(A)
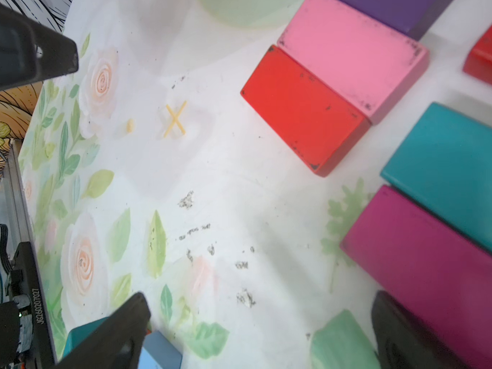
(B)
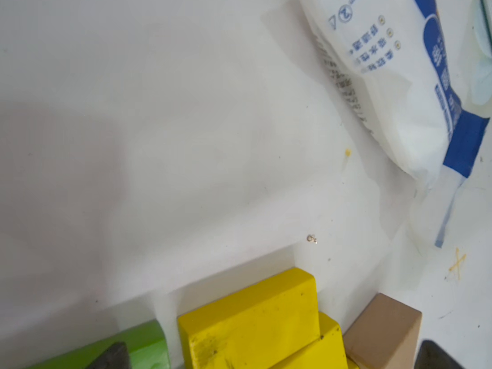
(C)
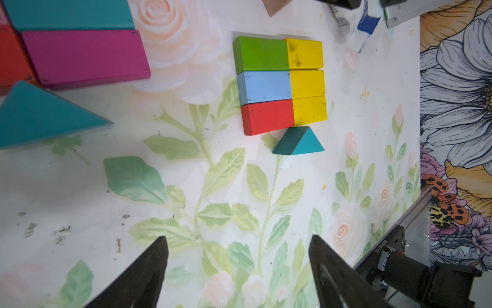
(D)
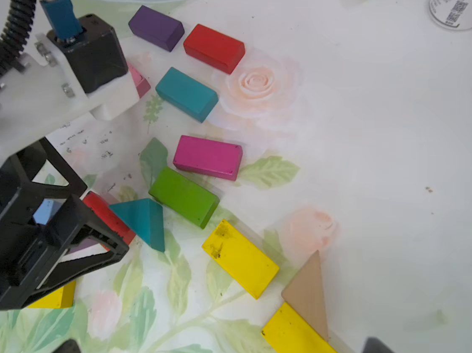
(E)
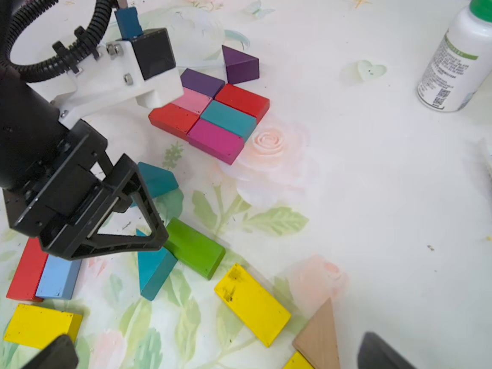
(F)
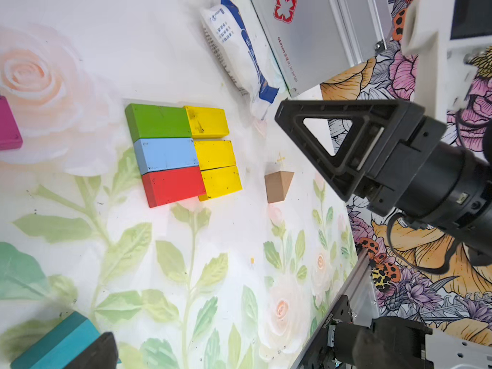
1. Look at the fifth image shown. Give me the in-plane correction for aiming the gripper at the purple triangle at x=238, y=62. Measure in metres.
0.026 m to the right; 0.053 m up
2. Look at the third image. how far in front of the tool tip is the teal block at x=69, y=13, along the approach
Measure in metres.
roughly 0.068 m
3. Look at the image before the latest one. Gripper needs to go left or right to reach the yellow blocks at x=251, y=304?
right
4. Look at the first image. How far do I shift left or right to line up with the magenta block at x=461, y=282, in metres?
0.062 m to the right
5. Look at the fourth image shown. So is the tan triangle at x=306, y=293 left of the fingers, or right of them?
right
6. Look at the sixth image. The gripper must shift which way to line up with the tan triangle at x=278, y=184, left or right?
right
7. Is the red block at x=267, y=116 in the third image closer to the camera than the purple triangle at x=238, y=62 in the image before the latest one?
yes
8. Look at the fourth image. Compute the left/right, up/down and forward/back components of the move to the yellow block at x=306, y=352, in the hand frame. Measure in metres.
0.060 m to the right; 0.098 m down; 0.069 m forward
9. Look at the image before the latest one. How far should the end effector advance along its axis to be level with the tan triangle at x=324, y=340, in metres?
roughly 0.072 m
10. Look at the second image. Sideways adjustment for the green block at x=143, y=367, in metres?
0.046 m to the left
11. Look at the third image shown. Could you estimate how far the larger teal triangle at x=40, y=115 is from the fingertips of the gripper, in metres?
roughly 0.127 m
